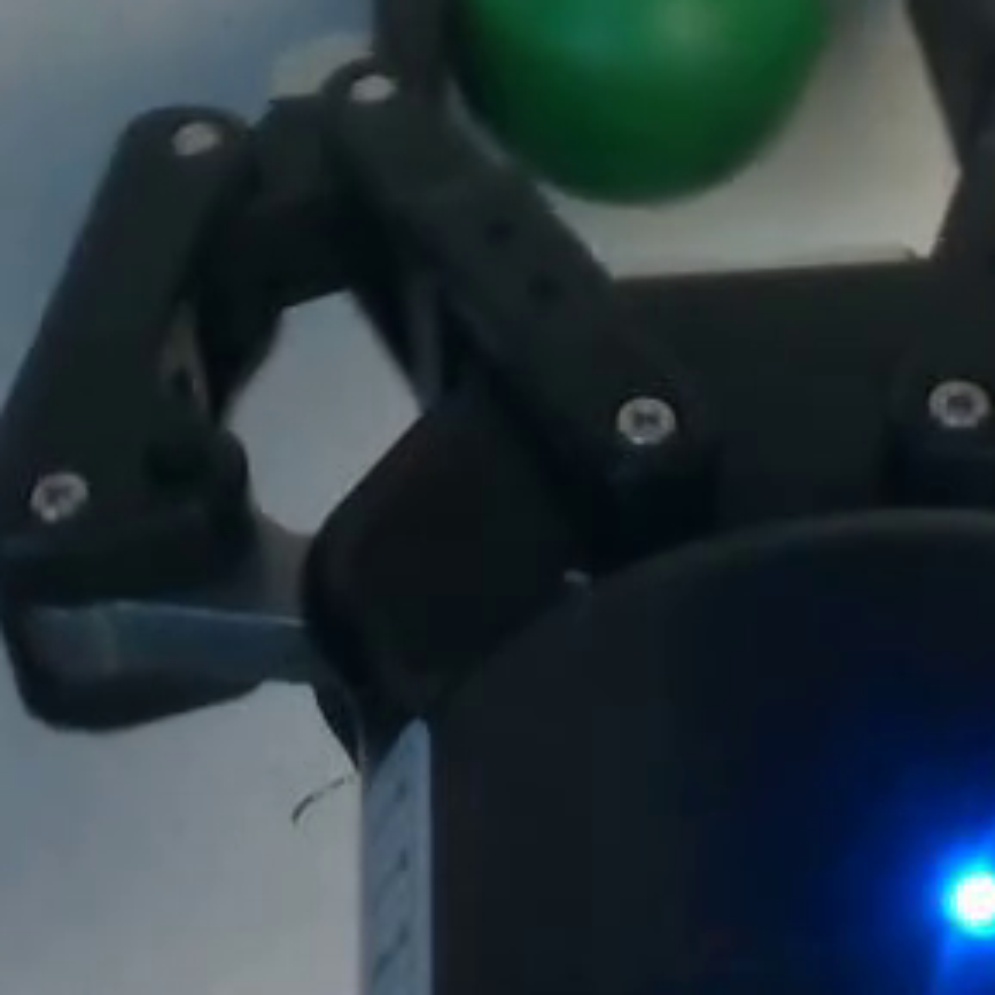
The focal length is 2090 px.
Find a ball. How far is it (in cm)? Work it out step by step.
Location: (645, 5)
Edge pixels: (459, 10), (828, 10)
Apparent size = 828 - 459 = 369 px
Real size ≈ 4.3 cm
Distance from the camera = focal length * real size / apparent size = 2090 * 4.3 / 369 = 24.4 cm
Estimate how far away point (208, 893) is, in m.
0.384
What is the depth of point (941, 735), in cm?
10.9
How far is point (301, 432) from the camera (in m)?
0.310
